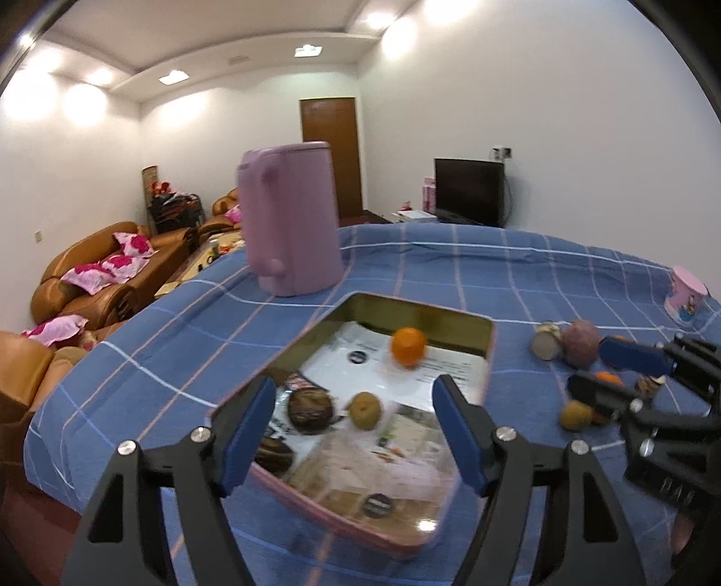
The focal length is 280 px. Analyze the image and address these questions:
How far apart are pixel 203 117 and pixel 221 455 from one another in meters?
4.69

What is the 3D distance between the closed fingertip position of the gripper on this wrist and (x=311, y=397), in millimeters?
73

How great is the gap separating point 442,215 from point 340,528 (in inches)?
87.27

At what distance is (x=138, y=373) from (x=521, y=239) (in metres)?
0.59

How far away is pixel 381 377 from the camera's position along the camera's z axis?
0.24 m

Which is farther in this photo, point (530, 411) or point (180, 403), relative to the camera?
point (180, 403)

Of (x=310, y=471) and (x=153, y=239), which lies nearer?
(x=310, y=471)

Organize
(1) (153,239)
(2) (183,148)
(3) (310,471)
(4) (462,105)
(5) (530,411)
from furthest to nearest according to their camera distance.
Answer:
(2) (183,148), (1) (153,239), (4) (462,105), (5) (530,411), (3) (310,471)

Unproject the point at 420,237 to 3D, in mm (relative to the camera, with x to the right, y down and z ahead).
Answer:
(116, -121, 451)

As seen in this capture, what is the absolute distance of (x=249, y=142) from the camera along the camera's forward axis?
11.109 feet

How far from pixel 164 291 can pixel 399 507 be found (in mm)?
1615

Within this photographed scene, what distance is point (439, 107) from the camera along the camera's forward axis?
1.84 metres

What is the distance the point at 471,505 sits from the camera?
0.418 feet

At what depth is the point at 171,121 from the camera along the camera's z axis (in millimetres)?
2806

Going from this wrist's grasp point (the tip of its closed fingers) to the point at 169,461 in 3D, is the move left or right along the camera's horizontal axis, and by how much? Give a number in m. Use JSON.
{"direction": "left", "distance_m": 0.055}

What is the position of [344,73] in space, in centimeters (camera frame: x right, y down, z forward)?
(-13.8, -373.4, 320.5)

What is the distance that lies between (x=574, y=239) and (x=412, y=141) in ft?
6.78

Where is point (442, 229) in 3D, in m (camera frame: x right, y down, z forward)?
(0.157, -0.138, 0.450)

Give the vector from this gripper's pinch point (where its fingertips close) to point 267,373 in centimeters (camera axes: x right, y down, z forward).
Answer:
(-6.4, 1.4, 6.5)

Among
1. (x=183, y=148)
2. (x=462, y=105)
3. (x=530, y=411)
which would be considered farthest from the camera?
(x=183, y=148)

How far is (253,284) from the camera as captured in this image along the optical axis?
424mm

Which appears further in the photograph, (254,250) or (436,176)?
(436,176)

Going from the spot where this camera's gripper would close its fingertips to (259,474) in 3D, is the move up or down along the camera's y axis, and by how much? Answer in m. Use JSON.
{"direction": "down", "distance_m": 0.054}

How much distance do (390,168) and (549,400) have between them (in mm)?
3555

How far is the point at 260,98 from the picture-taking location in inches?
121.84

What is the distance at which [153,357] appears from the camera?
0.820 feet

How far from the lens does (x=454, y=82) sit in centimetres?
152.3
